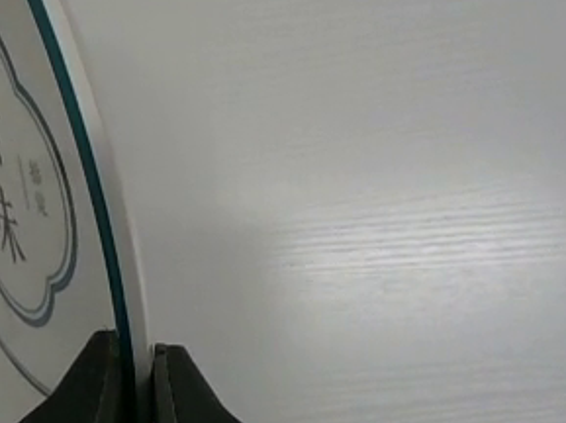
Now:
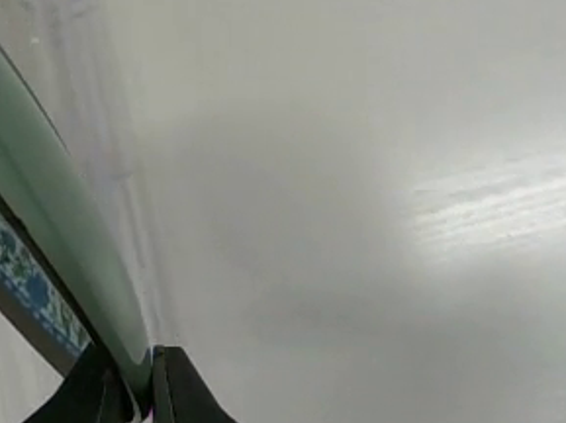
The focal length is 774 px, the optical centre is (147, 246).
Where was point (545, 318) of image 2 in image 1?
out of view
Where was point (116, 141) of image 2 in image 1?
hidden
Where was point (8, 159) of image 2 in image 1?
moved
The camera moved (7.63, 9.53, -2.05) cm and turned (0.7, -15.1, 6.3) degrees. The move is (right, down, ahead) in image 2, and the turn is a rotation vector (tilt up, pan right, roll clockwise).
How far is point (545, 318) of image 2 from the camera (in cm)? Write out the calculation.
In image 1: out of view, so can't triangulate
Depth by eye ≈ 38.6 cm
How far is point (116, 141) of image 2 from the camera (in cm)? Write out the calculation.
In image 1: hidden, so can't triangulate
Depth by eye ≈ 48.1 cm
